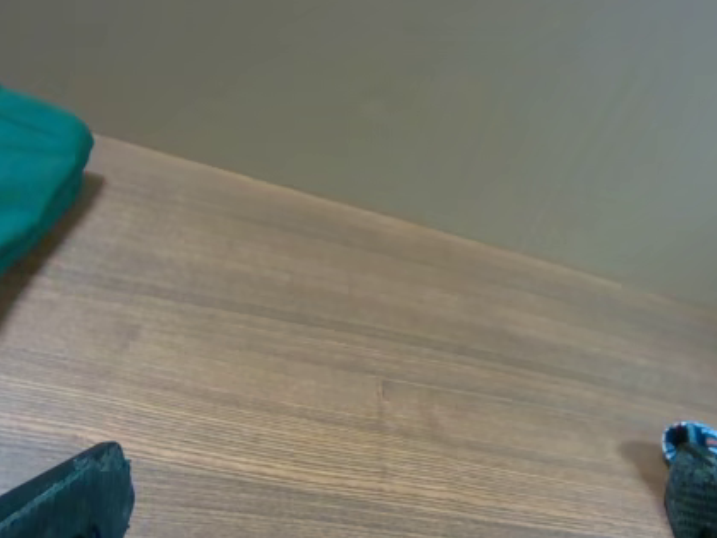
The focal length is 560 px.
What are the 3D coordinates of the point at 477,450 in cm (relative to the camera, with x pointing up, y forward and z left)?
(-11.8, 35.4, -7.8)

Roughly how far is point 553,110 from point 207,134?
360 mm

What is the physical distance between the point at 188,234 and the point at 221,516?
26.2 centimetres

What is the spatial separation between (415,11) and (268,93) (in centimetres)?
16.3

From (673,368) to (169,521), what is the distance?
1.583 ft

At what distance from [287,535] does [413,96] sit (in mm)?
431

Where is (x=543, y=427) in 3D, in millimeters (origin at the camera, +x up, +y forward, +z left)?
(-115, 391, -135)

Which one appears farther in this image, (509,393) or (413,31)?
(413,31)

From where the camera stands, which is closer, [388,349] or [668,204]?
[388,349]

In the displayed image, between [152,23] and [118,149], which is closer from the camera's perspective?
[152,23]

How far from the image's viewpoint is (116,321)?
36.1cm

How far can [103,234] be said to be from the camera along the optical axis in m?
0.437

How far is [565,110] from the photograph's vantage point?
0.564 meters

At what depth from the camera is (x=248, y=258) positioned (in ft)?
1.536

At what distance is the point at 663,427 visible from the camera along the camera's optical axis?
43.5cm

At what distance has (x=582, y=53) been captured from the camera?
534 millimetres

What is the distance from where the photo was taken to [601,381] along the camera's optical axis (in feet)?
1.528

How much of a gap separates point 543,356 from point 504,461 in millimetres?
147

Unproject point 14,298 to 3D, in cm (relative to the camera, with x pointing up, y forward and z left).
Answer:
(-1.8, 35.3, 20.9)

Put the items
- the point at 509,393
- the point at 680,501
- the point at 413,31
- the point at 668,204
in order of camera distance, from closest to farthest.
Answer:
1. the point at 680,501
2. the point at 509,393
3. the point at 413,31
4. the point at 668,204

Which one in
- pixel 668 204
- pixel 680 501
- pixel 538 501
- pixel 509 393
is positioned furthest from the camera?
pixel 668 204

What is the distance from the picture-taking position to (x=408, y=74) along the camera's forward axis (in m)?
0.549

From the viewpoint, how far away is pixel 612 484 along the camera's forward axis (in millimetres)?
361
